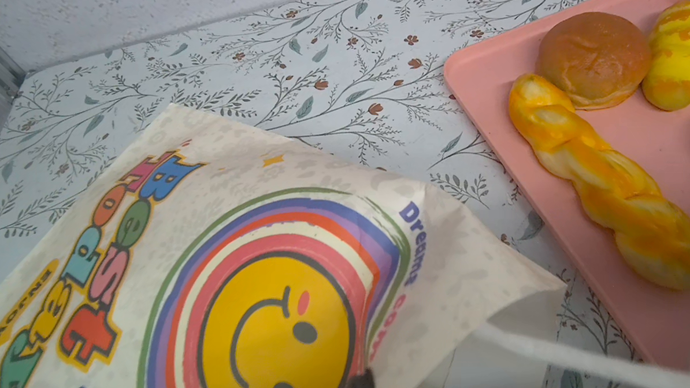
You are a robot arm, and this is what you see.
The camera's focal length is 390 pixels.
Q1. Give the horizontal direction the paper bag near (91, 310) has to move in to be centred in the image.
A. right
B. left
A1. A

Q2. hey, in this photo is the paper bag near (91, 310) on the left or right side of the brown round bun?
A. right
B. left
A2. B

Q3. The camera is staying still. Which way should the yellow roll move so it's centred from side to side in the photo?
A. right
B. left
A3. B

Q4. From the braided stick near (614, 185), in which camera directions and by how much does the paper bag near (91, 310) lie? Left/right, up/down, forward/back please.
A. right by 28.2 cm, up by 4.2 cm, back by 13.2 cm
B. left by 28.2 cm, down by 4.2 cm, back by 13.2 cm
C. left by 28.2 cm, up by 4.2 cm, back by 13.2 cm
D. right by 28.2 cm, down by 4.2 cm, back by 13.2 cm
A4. B

